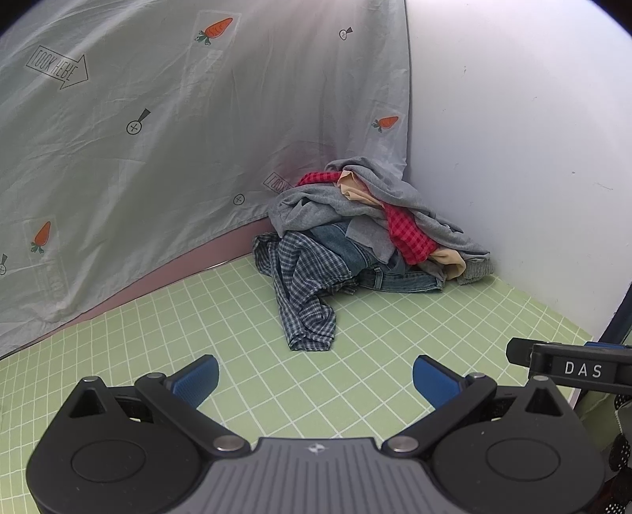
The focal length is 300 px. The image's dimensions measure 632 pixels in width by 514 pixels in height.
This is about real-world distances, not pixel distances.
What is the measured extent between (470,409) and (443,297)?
52.3 centimetres

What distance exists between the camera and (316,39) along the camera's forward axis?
0.473 metres

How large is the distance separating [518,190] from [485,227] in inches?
4.93

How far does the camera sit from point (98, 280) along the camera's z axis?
0.511 meters

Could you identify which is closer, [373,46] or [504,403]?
[504,403]

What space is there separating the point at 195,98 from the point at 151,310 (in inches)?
16.64

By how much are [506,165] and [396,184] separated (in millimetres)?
256

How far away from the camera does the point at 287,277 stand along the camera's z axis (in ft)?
1.692

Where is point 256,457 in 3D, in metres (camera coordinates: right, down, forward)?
(-0.013, 0.037, 0.058)

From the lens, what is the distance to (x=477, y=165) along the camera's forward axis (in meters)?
0.544

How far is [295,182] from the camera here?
27.84 inches

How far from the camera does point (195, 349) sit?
18.02 inches

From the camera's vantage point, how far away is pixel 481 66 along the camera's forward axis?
0.415 meters

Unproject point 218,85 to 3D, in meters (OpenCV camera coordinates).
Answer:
(-0.183, -0.390, 0.440)

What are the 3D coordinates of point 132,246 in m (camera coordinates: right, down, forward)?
(-0.387, -0.096, 0.537)

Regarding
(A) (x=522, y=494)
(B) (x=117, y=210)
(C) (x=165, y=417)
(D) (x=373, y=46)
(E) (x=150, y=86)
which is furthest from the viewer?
(D) (x=373, y=46)

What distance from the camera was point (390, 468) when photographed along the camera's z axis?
0.054 m

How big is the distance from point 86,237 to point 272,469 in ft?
2.019

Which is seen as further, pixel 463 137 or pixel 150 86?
pixel 463 137

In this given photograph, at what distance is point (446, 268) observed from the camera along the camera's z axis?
22.91 inches

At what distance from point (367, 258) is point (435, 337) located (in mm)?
181

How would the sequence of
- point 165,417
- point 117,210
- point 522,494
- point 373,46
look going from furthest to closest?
point 373,46 > point 117,210 > point 165,417 > point 522,494

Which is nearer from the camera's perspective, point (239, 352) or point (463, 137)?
point (239, 352)
